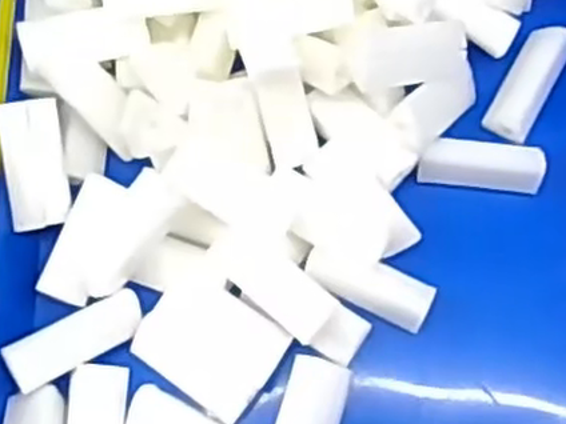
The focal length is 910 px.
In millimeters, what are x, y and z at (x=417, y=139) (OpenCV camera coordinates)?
(48, -26, 318)

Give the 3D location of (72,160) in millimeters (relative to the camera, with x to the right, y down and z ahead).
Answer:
(-77, -19, 337)

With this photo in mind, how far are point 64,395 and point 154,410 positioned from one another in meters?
0.03

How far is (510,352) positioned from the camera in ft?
1.07

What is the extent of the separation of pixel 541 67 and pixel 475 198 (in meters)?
0.06

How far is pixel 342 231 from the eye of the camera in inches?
12.34

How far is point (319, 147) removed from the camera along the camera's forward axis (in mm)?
330

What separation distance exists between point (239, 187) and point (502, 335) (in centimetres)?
11.0

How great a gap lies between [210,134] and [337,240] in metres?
0.06

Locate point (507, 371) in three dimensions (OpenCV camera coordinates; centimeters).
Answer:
(8.1, 5.7, 32.5)

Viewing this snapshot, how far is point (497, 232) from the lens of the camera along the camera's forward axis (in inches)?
13.31

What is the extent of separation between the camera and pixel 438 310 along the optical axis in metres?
0.33

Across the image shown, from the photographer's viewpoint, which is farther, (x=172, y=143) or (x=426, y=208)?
(x=426, y=208)

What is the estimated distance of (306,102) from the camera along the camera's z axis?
1.074 ft

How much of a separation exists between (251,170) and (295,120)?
30mm

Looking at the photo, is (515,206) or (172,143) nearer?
(172,143)

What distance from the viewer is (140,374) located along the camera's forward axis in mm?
321

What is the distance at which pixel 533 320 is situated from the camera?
0.33m

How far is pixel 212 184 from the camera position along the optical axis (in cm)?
30.5

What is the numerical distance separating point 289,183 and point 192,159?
0.113 feet
